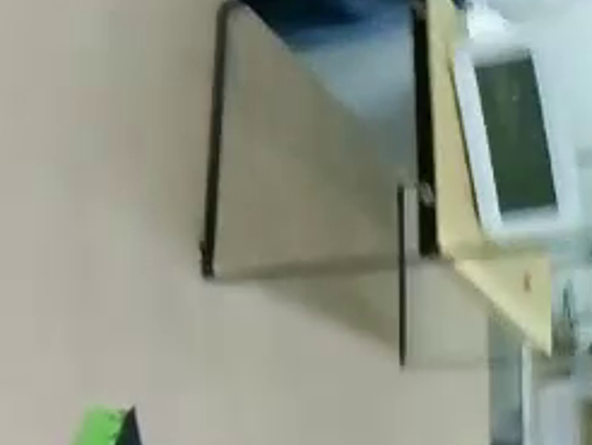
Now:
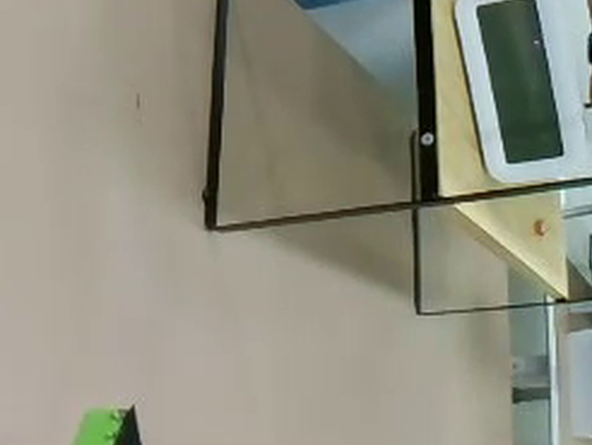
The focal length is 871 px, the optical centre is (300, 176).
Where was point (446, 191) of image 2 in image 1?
[444, 248]
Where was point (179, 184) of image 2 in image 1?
[177, 228]
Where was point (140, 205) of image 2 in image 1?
[140, 253]
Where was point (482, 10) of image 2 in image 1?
[481, 70]
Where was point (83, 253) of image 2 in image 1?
[84, 301]
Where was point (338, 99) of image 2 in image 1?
[329, 150]
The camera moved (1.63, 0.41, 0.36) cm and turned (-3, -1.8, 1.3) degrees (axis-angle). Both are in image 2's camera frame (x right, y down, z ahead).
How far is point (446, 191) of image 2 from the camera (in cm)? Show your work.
Same point in image 1: (444, 248)
Lens distortion: small
Without the rotation = (444, 248) rotated by (3, 1.8, -1.3) degrees = (473, 199)
Parallax in x = 473 - 446 = 27 px
Pixels from centre = 473 - 300 = 173 px
Depth = (focal length · move right - pixels from centre · move ahead) / parallax = (871 · 1.63 - 173 · 0.36) / 27 = (1419.73 - 62.28) / 27 = 1357.45 / 27 = 50.3 cm
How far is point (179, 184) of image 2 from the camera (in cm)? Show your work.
Same point in image 1: (177, 228)
Lens distortion: small
Without the rotation = (177, 228) rotated by (3, 1.8, -1.3) degrees = (206, 185)
Parallax in x = 206 - 179 = 27 px
Pixels from centre = 206 - 300 = -94 px
Depth = (focal length · move right - pixels from centre · move ahead) / parallax = (871 · 1.63 - (-94) · 0.36) / 27 = (1419.73 - (-33.84)) / 27 = 1453.57 / 27 = 53.8 cm
